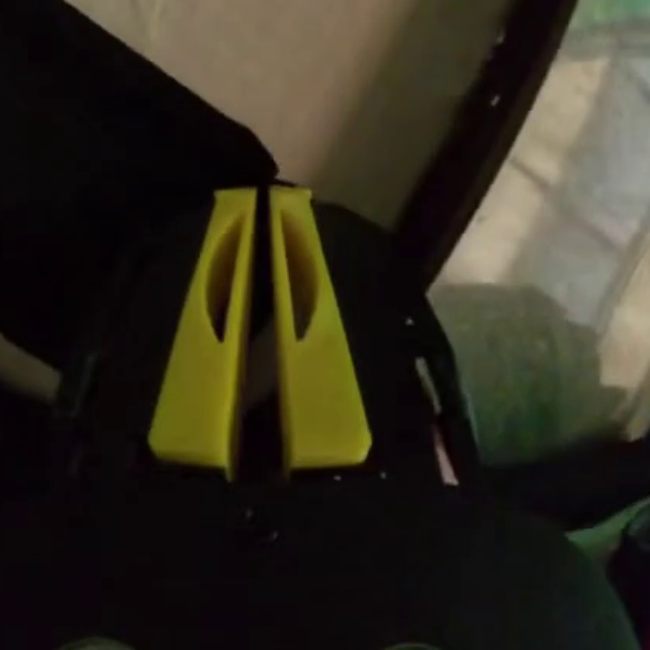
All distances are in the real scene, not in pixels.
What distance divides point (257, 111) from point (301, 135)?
0.077ft

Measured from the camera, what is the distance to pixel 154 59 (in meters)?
0.147

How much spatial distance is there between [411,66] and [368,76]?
23mm

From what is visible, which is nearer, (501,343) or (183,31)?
(183,31)

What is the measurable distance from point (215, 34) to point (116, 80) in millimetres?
48

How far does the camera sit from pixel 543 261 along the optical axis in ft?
0.620

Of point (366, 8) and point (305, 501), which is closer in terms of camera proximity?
point (305, 501)

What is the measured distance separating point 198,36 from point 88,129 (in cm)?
6.3

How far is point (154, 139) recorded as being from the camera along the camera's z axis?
0.160m

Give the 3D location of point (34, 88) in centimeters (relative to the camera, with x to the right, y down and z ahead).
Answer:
(-12.1, -9.2, 13.3)

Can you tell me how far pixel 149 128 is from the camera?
0.517ft

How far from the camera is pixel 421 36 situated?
0.566 ft

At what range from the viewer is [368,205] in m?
0.207

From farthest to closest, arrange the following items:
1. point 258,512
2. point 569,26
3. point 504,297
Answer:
point 504,297
point 569,26
point 258,512

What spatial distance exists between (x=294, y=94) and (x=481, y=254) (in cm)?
10.7

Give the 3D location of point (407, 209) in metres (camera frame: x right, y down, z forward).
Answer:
(0.043, -0.056, 0.211)

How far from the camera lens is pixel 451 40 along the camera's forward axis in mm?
177

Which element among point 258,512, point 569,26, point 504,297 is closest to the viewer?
point 258,512

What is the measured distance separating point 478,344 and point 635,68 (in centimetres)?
15.3

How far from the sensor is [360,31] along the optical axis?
0.164 meters

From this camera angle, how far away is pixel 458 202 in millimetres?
171

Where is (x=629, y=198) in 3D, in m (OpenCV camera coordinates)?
(0.161, -0.053, 0.192)

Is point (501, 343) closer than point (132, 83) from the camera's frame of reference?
No
